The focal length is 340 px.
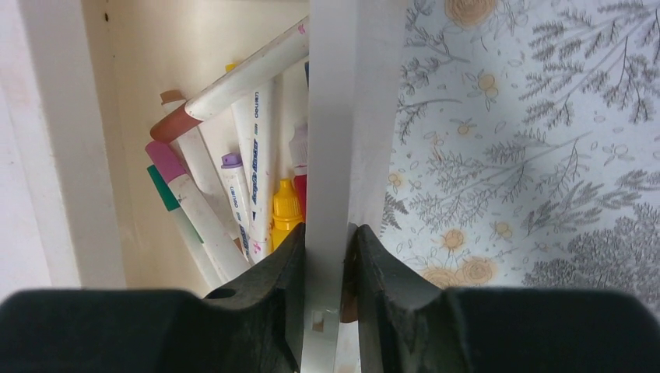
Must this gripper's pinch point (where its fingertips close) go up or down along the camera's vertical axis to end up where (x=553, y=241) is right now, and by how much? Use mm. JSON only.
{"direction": "down", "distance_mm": 27}

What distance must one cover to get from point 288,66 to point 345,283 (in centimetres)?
9.6

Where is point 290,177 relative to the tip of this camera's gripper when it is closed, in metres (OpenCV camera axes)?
(-0.022, -0.025, 0.032)

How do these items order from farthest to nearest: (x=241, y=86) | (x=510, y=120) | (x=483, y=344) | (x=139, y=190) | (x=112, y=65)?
1. (x=510, y=120)
2. (x=139, y=190)
3. (x=112, y=65)
4. (x=241, y=86)
5. (x=483, y=344)

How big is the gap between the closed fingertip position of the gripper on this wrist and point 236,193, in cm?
6.6

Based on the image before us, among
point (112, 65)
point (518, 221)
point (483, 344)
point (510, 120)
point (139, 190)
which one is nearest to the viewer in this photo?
point (483, 344)

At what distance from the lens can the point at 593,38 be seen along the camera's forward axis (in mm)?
243

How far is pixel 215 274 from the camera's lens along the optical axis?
18.6cm

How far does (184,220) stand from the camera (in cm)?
18.5

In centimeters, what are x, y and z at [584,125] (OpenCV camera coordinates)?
(19.6, -5.1, 26.1)

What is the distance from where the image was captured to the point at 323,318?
118 millimetres

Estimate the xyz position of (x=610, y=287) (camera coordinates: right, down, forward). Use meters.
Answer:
(0.240, 0.085, 0.288)

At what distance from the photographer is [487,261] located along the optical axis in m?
0.32

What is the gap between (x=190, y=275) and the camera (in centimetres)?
21.2

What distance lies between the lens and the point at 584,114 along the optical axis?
0.849ft

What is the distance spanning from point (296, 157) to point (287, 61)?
0.160ft

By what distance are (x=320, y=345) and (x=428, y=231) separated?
0.24 metres

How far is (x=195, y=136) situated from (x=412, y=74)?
7.82 inches

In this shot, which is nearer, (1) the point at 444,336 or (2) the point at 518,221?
(1) the point at 444,336

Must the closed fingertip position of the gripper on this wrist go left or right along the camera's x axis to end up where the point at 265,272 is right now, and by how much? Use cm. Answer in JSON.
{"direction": "left", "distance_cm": 1.8}

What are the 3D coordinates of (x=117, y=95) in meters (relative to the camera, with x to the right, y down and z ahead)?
(-0.120, -0.053, 0.186)

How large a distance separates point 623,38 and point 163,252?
35.0 centimetres

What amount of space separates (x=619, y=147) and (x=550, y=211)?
0.07m

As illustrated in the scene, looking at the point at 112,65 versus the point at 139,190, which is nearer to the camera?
the point at 112,65

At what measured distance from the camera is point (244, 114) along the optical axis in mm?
170

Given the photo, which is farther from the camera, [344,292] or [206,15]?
[206,15]

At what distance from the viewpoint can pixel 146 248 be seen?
0.22 metres
